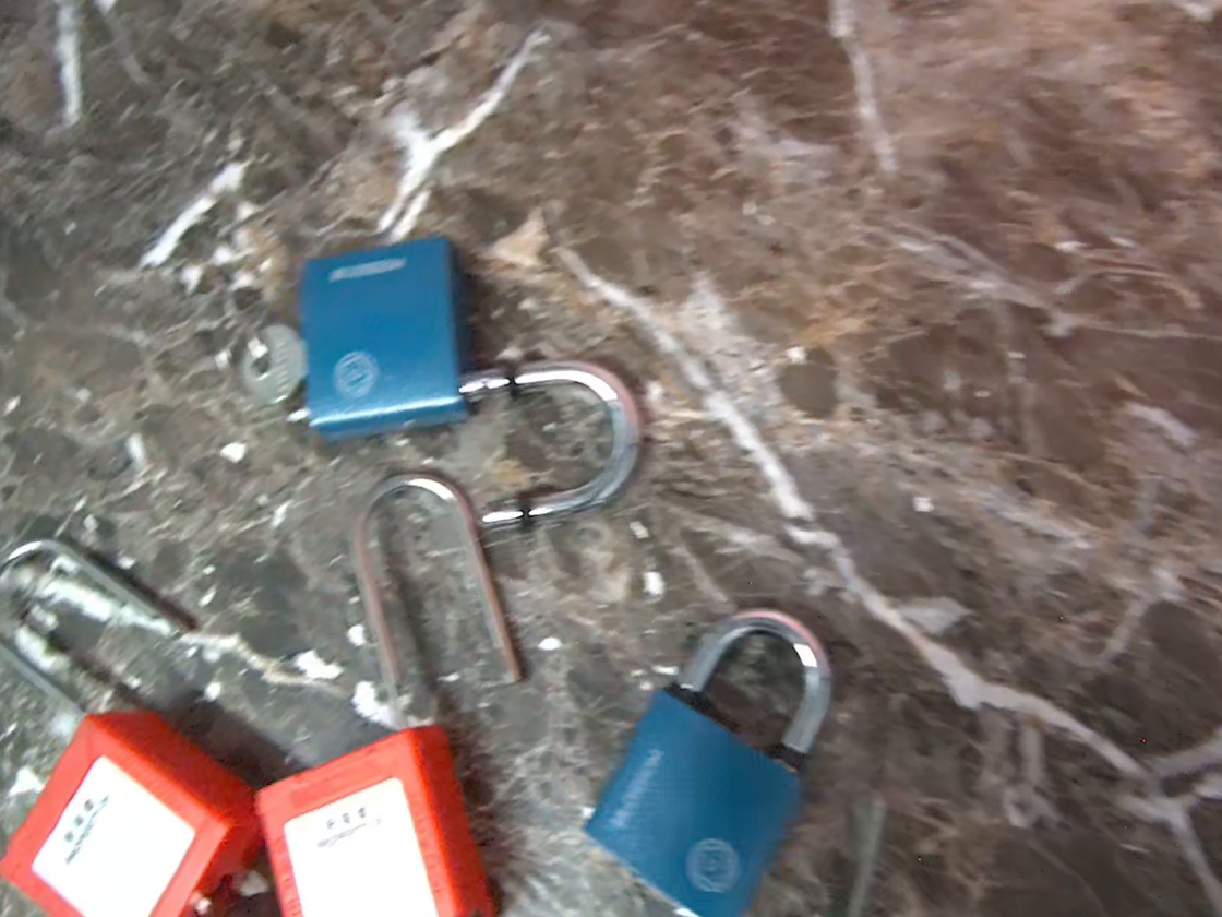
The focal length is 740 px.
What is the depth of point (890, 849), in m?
0.17
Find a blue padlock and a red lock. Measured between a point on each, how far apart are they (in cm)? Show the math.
Blue padlock: pixel (702, 799), depth: about 15.8 cm
Red lock: pixel (374, 854), depth: about 15.8 cm
Offset in the image plane: about 7.1 cm
Depth offset = 15.8 - 15.8 = 0.0 cm
Total distance = sqrt(offset in the image plane^2 + depth offset^2) = sqrt(7.1^2 + 0.0^2) = 7.1 cm
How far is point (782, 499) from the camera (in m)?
0.18
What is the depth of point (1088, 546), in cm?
17.1
